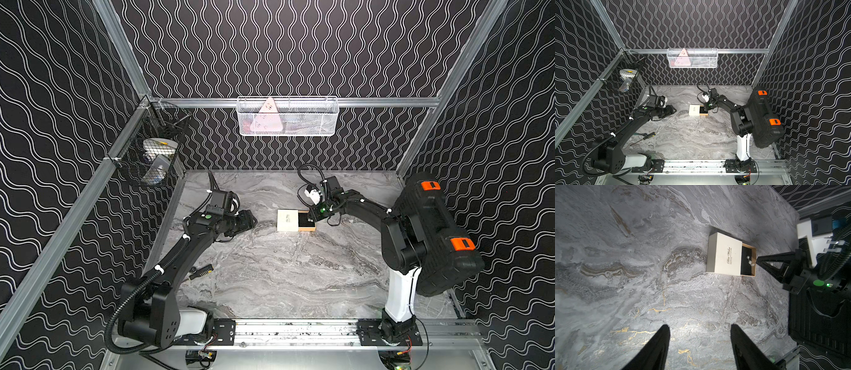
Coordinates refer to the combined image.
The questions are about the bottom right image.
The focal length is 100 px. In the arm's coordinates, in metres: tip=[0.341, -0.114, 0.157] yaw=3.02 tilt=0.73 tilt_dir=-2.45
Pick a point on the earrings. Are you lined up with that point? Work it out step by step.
Earrings: pixel (749, 260)
Going straight down, the gripper lands at: (664, 300)
Offset right in the image: about 0.257 m
Offset up in the image: about 0.094 m
Image right, in the arm's axes = (cos(yaw), sin(yaw)) = (cos(3.02), sin(3.02)) = (-0.993, 0.121)
Image up, in the arm's axes = (-sin(yaw), cos(yaw)) = (-0.121, -0.993)
Move = offset right * image right + offset up * image up = 0.257 * (-0.993, 0.121) + 0.094 * (-0.121, -0.993) = (-0.267, -0.062) m
Target = tip + move = (0.341, -0.114) + (-0.267, -0.062) = (0.074, -0.176) m
Length of the move = sqrt((-0.267)^2 + (-0.062)^2) = 0.274 m
Lined up (within 0.02 m)? 0.274 >= 0.02, so no
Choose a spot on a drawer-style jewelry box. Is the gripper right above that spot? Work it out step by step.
Drawer-style jewelry box: pixel (724, 255)
Going straight down, the gripper lands at: (664, 300)
Offset right in the image: about 0.136 m
Offset up in the image: about 0.096 m
Image right, in the arm's axes = (cos(yaw), sin(yaw)) = (cos(3.02), sin(3.02)) = (-0.993, 0.121)
Image up, in the arm's axes = (-sin(yaw), cos(yaw)) = (-0.121, -0.993)
Move = offset right * image right + offset up * image up = 0.136 * (-0.993, 0.121) + 0.096 * (-0.121, -0.993) = (-0.147, -0.079) m
Target = tip + move = (0.341, -0.114) + (-0.147, -0.079) = (0.194, -0.193) m
Length of the move = sqrt((-0.147)^2 + (-0.079)^2) = 0.167 m
Lined up (within 0.02 m)? 0.167 >= 0.02, so no
